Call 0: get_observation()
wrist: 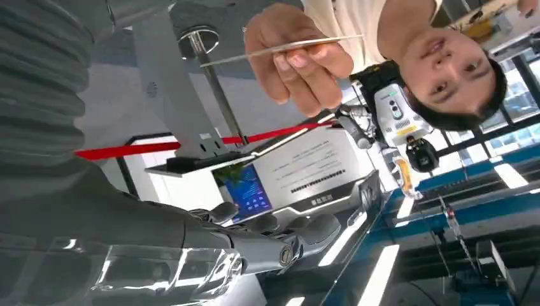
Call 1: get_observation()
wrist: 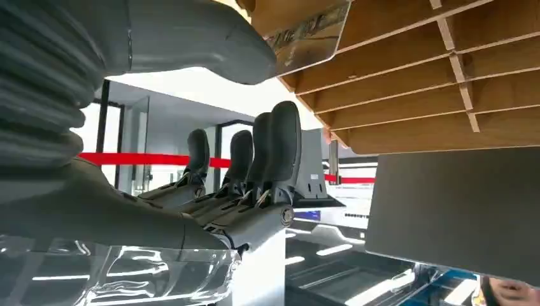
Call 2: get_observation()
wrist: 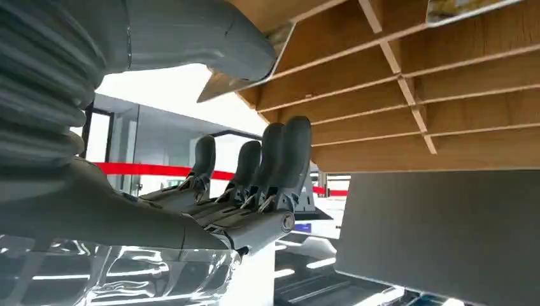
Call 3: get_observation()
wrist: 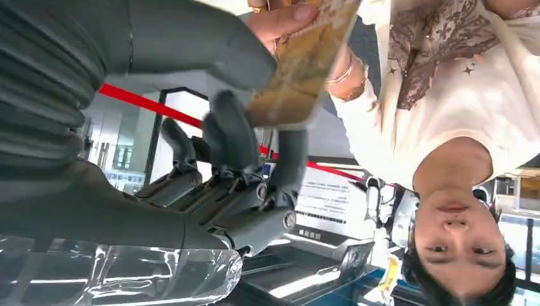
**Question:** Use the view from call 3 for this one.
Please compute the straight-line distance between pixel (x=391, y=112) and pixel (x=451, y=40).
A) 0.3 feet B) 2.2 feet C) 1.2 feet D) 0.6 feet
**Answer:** D)

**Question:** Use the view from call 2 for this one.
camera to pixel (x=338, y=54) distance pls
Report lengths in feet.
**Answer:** 0.5 feet

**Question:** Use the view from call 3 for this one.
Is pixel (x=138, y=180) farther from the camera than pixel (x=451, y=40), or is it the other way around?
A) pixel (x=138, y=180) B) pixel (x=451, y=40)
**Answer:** A)

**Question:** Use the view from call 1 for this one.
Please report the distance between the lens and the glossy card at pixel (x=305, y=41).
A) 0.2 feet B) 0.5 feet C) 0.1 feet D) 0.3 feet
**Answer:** B)

